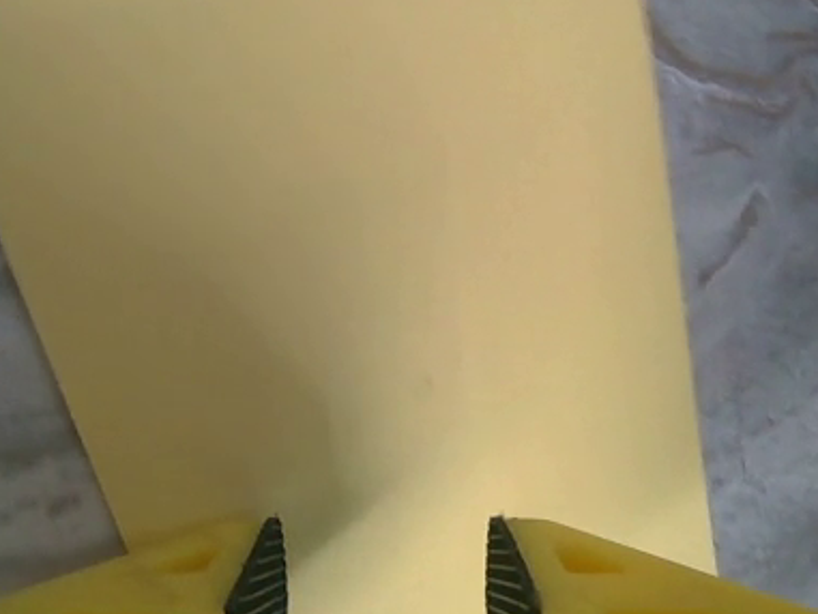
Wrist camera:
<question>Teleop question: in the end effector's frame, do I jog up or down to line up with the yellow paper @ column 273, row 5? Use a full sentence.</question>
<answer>For pointing at the yellow paper @ column 273, row 5, the required vertical shift in the end effector's frame is up.</answer>
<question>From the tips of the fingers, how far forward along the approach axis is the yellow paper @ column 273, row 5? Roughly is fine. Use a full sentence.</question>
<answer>Along the gripper's pointing direction, the yellow paper @ column 273, row 5 lies ahead of the fingertips by 2cm.</answer>
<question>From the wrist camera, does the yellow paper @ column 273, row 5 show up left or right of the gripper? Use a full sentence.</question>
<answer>Compared with the jaws, the yellow paper @ column 273, row 5 is off to the left.</answer>
